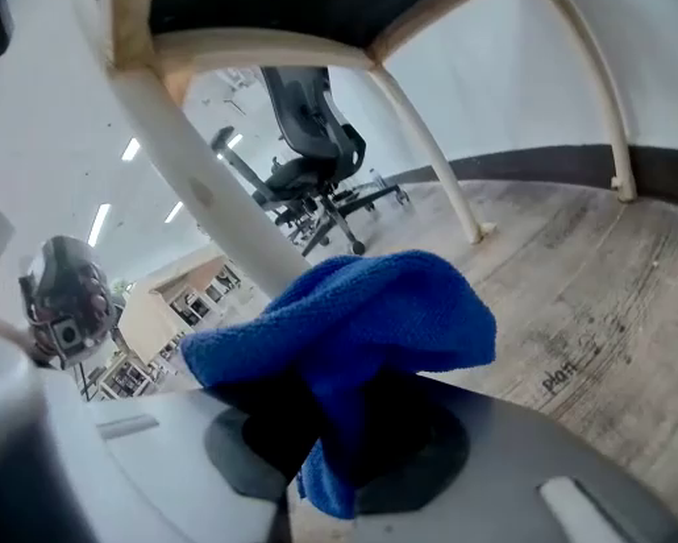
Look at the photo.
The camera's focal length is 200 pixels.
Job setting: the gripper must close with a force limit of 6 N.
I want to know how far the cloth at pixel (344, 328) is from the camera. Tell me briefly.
It's about 7.9 centimeters away.

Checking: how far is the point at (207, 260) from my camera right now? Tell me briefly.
Approximately 193.8 centimeters.

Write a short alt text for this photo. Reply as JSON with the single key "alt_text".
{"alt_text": "A gripper holding a blue cloth near pale furniture legs, with a black office chair in the background."}

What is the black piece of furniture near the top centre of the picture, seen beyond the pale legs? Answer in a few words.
A black office chair

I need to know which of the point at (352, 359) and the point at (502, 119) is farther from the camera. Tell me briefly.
It's the point at (502, 119).

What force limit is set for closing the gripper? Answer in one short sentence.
The gripper's closing force limit is 6 N.

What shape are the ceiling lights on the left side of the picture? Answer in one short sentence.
The ceiling lights are long, thin rectangles.

